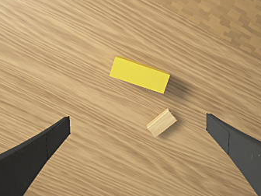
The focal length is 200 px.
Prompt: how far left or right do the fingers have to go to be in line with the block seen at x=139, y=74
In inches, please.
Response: 0.1 in to the right

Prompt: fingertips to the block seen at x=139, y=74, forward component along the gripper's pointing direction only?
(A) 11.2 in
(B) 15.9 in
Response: (A) 11.2 in

